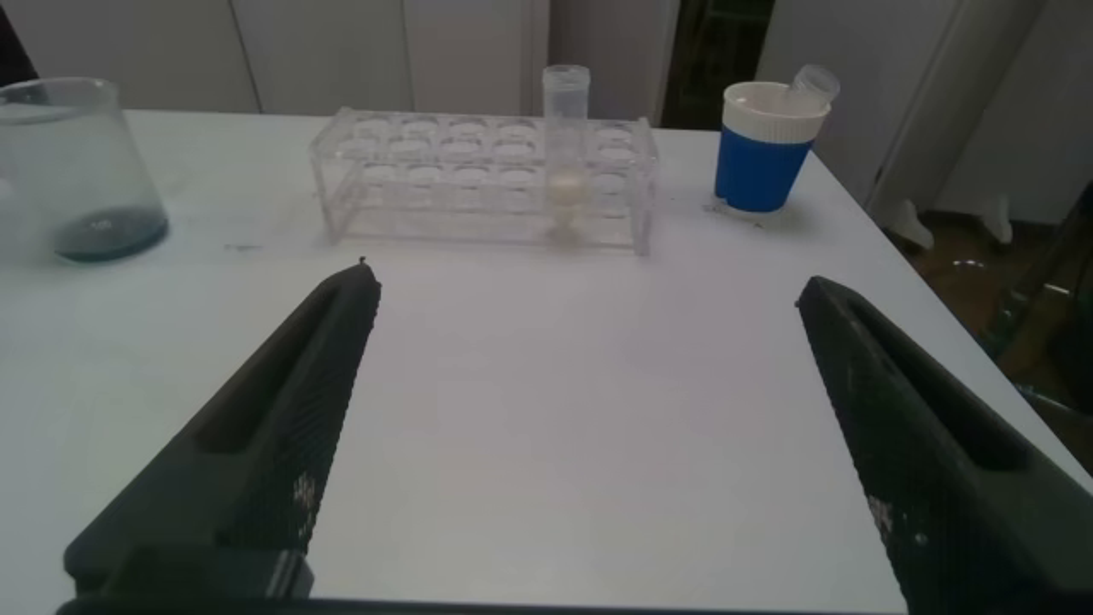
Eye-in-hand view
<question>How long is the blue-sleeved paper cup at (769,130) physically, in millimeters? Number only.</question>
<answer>104</answer>
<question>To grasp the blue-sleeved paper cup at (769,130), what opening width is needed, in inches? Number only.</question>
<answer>2.6</answer>
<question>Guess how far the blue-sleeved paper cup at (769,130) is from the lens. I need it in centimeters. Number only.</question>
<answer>40.2</answer>
